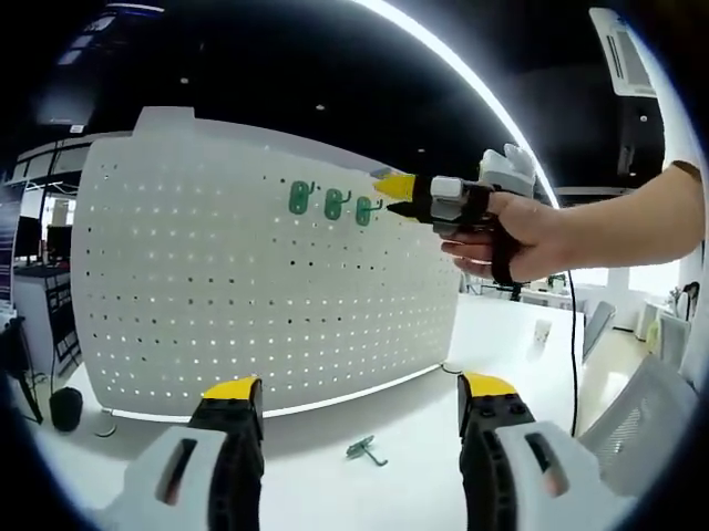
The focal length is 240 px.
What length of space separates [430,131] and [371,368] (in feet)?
10.319

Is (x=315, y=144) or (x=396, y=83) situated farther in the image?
(x=315, y=144)

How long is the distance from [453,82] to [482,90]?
433 millimetres

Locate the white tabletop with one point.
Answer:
(366, 488)

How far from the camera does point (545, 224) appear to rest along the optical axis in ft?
0.526

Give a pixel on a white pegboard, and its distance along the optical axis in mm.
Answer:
(266, 276), 272 mm

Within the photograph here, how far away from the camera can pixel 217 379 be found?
0.790ft

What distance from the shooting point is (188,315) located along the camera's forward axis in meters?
0.219

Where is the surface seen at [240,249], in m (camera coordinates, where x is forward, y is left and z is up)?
(0.251, 0.137, 0.024)

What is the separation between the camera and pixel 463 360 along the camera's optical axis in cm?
55.2

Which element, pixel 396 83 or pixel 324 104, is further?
pixel 324 104

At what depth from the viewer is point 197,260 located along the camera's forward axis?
0.222m

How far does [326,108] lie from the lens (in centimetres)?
223.5

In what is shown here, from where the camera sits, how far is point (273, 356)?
0.285 m

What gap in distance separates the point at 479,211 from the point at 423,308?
26.7 centimetres

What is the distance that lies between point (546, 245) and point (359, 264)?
25.3 centimetres

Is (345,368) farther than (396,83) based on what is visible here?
No

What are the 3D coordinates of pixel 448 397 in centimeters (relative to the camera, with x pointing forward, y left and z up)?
(37.1, -17.0, -24.0)

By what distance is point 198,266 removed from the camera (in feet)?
0.733
